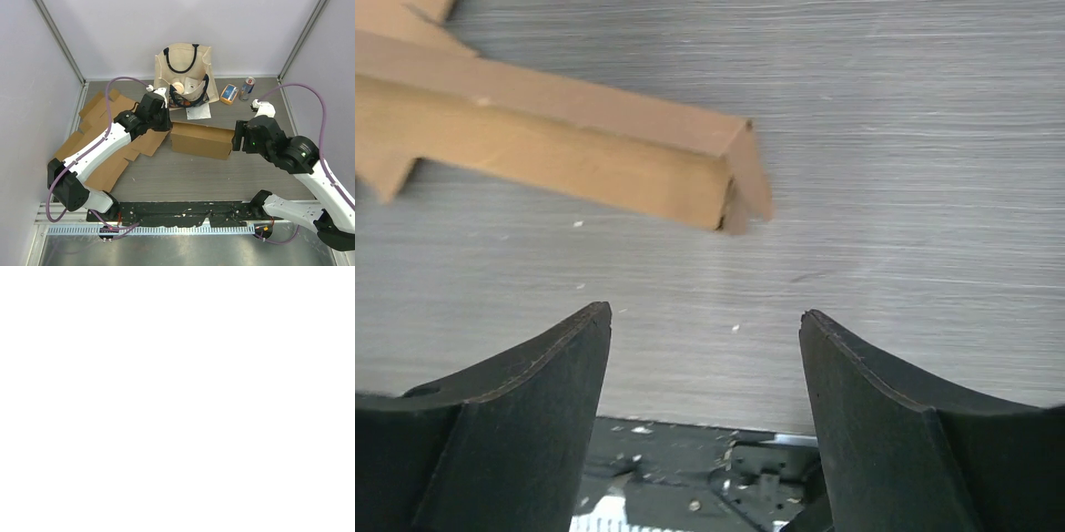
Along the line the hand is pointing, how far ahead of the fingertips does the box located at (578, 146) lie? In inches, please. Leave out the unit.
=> 4.5
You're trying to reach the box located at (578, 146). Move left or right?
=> left
